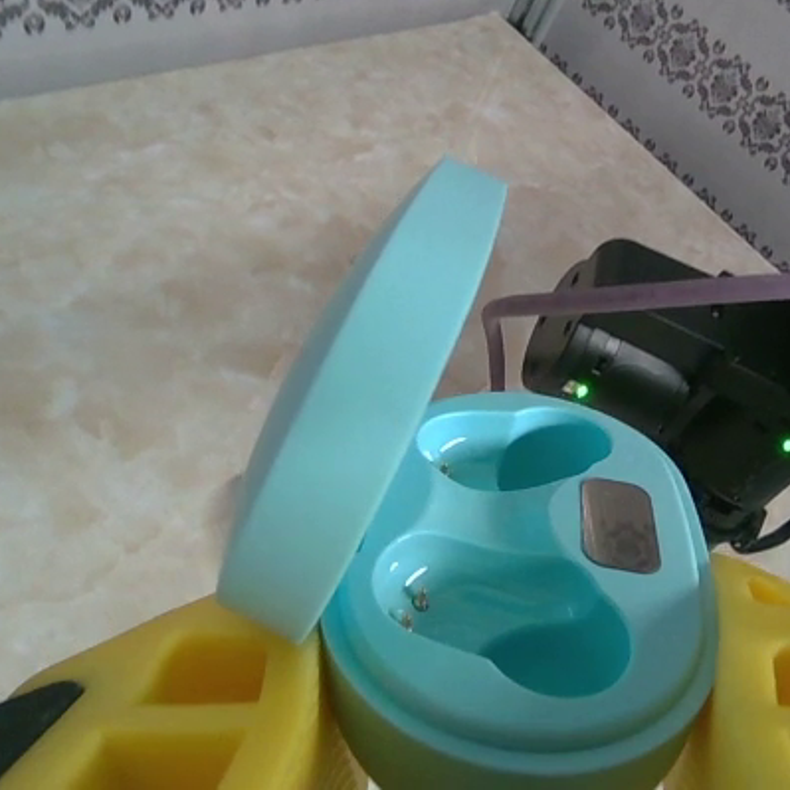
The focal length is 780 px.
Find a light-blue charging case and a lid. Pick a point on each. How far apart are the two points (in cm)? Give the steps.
Light-blue charging case: at (495, 553), depth ≈ 8.1 cm
Lid: at (359, 385), depth ≈ 6.5 cm
Difference in the image plane ≈ 2.2 cm
Depth difference = 8.1 − 6.5 = 1.6 cm
Total distance = √(difference in the image plane² + depth difference²) = √(2.2² + 1.6²) = 2.7 cm
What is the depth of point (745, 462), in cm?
30.8
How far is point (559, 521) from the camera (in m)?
0.09
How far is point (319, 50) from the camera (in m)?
0.68
